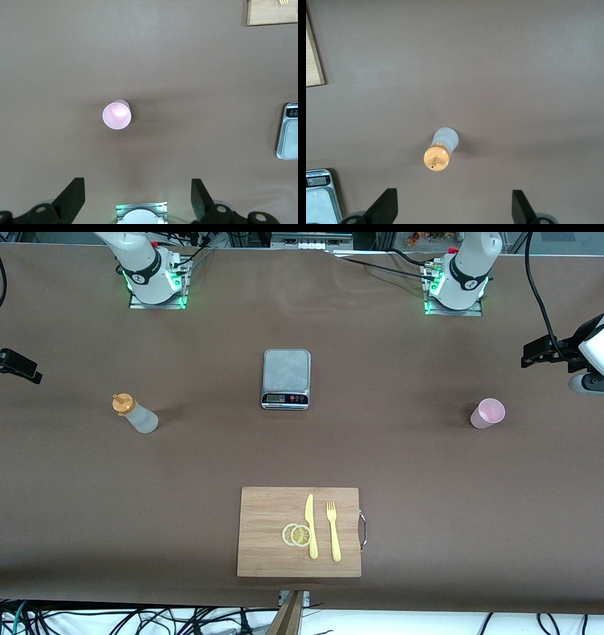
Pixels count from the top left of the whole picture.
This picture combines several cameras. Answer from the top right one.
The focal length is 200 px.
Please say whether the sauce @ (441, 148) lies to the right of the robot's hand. no
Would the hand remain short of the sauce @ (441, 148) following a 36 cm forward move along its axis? no
